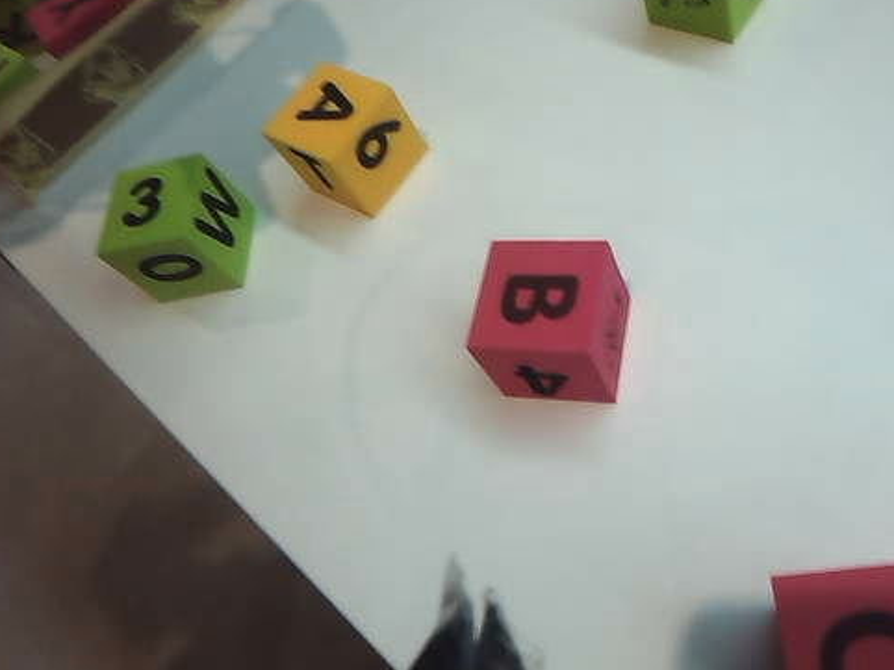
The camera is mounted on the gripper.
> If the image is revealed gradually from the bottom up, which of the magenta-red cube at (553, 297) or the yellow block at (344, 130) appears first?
The magenta-red cube.
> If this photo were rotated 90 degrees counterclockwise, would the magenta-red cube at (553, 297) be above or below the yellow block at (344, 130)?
Above.
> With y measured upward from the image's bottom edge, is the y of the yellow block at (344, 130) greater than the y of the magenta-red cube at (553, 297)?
Yes.
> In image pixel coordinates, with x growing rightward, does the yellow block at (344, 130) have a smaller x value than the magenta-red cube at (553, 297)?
Yes.
